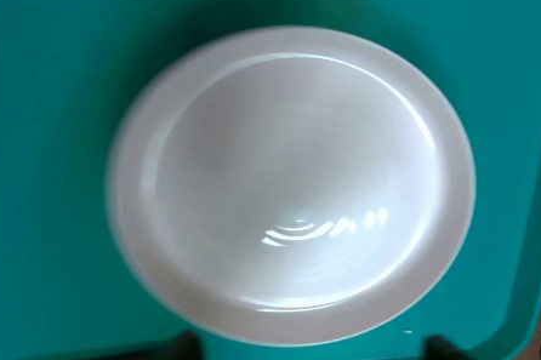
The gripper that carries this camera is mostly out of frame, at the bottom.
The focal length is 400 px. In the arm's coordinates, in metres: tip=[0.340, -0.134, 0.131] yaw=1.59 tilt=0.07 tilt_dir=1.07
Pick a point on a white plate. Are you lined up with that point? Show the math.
White plate: pixel (292, 172)
Going straight down, the gripper lands at: (297, 160)
Gap right in the picture ≈ -0.002 m
Gap up in the picture ≈ -0.007 m
Picture right, in the arm's axes = (cos(yaw), sin(yaw)) = (cos(1.59), sin(1.59)) = (-0.019, 1.000)
Picture up, in the arm's axes = (-sin(yaw), cos(yaw)) = (-1.000, -0.019)
Move = gap right × picture right + gap up × picture up = -0.002 × (-0.019, 1.000) + (-0.007) × (-1.000, -0.019) = (0.007, -0.002) m
Goal = tip + move = (0.340, -0.134) + (0.007, -0.002) = (0.347, -0.136) m
Length of the move = √(0.007² + (-0.002)²) = 0.007 m
Lined up (within 0.02 m)? 0.007 < 0.02, so yes
